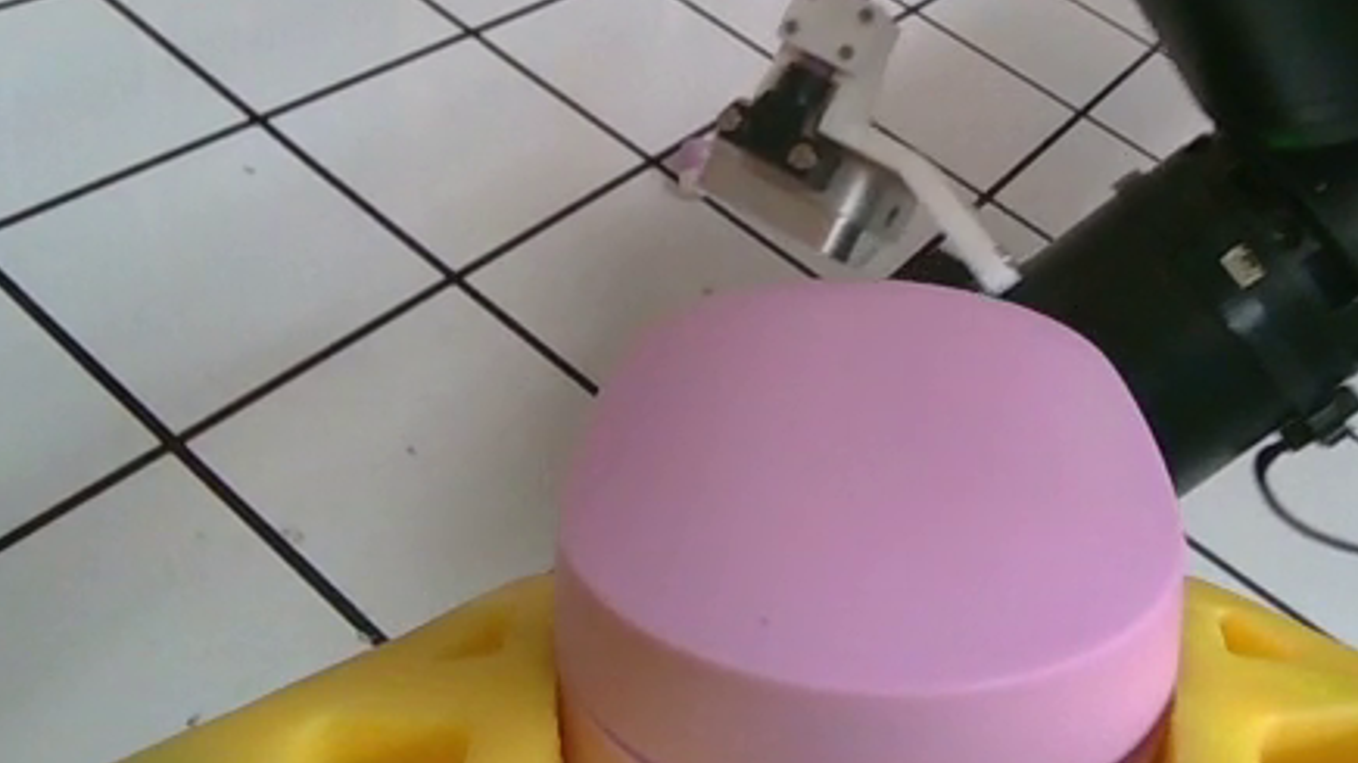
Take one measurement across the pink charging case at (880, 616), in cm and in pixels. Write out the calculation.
Real size ≈ 3.5 cm
Edge pixels: (555, 616), (1178, 616)
Size in pixels = 1178 − 555 = 623 px
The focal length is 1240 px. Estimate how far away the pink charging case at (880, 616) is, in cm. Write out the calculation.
Depth = focal length × real size / size in pixels = 1240 × 3.5 / 623 = 7.0 cm
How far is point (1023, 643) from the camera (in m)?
0.063
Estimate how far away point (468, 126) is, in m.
0.462
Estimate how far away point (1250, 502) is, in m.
0.426
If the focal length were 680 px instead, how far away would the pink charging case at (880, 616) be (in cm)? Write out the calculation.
Depth = focal length × real size / size in pixels = 680 × 3.5 / 623 = 3.8 cm
